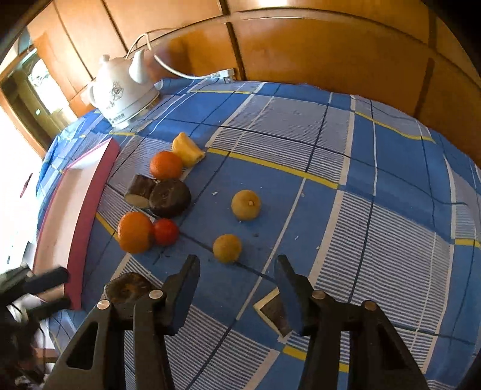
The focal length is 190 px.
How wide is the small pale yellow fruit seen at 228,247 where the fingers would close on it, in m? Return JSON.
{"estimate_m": 0.023}
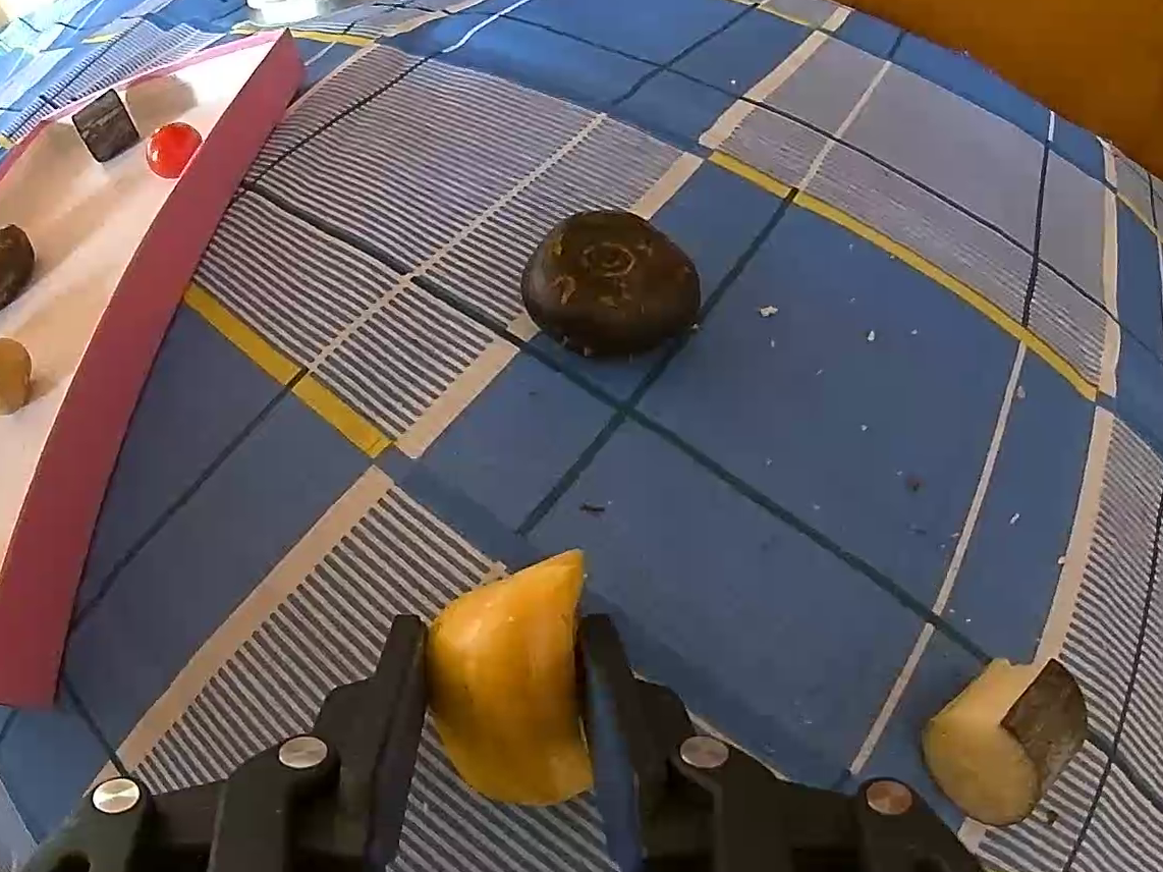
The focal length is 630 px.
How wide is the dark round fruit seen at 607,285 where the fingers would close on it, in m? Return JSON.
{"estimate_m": 0.041}
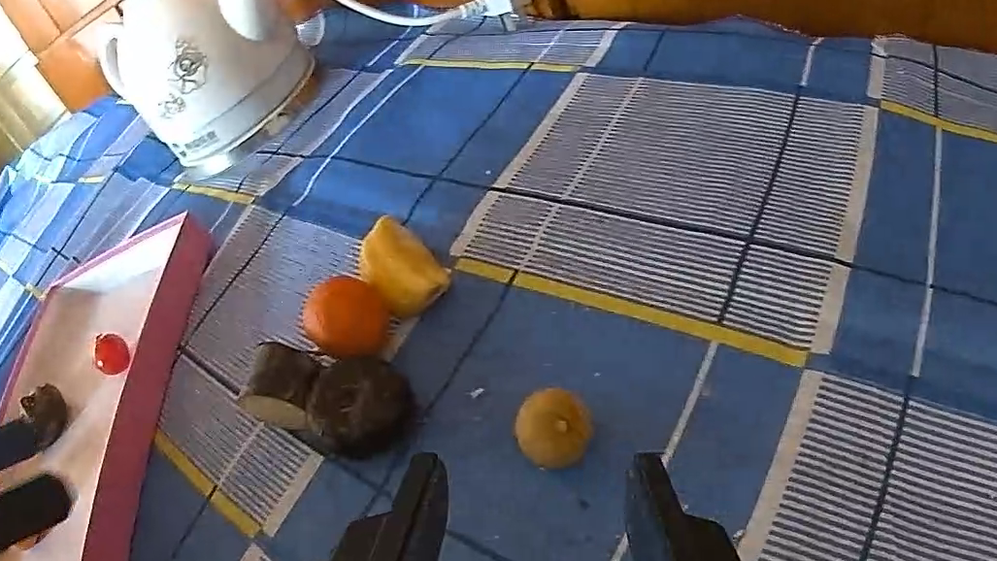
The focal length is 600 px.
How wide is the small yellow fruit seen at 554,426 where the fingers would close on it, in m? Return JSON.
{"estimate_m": 0.026}
